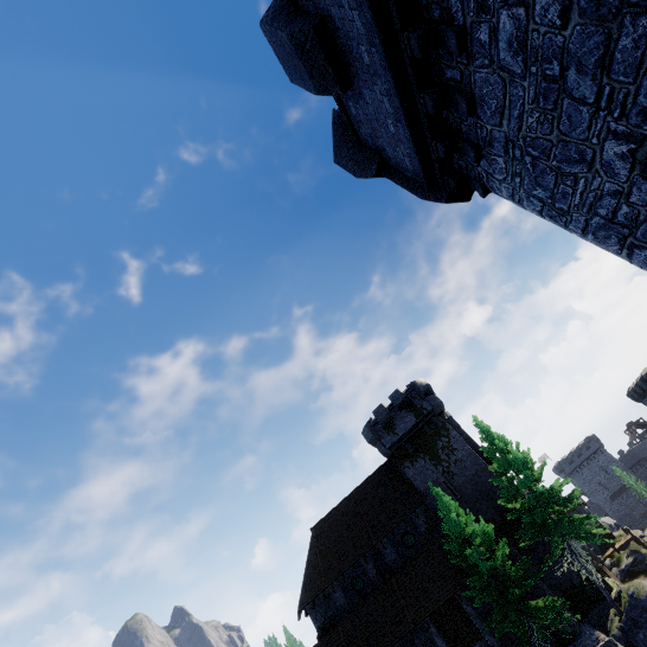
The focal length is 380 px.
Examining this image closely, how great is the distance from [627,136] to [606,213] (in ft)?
4.64

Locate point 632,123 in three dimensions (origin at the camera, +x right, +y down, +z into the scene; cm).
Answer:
(337, -218, 425)

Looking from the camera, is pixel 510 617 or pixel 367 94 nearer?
pixel 367 94

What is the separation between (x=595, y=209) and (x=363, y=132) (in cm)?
539

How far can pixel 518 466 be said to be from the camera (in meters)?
25.9

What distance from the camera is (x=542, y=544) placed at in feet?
94.1

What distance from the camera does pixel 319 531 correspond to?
126 feet

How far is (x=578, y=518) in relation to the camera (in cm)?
2396

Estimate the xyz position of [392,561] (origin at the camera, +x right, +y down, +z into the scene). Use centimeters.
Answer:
(593, 2029, 3230)

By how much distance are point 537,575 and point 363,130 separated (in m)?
27.5

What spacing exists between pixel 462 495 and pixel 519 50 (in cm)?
3412

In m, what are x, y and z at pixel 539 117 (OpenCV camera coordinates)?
(2.90, -2.75, 5.18)

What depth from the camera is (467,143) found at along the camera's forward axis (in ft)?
22.1

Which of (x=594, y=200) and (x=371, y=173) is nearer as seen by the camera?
(x=594, y=200)

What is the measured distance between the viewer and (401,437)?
35614 mm

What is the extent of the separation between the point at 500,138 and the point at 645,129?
219cm

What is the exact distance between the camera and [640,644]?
20785 mm

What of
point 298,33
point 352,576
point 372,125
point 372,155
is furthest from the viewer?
point 352,576

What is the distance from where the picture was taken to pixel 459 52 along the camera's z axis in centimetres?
519

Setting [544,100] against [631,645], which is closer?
[544,100]

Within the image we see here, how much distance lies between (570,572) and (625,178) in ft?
108

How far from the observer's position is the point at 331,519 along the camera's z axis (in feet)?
126

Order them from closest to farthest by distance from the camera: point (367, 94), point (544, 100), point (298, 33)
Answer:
point (544, 100) → point (298, 33) → point (367, 94)
